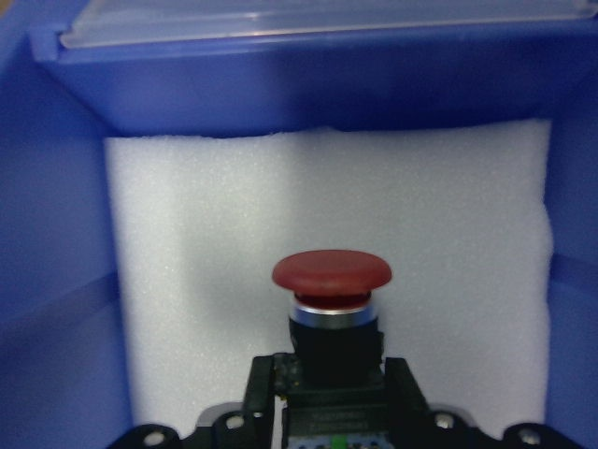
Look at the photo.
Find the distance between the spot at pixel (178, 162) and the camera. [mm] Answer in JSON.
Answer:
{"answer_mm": 174}
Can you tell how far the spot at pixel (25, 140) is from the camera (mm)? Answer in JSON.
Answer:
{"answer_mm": 126}
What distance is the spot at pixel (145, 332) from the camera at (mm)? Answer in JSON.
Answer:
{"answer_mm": 179}
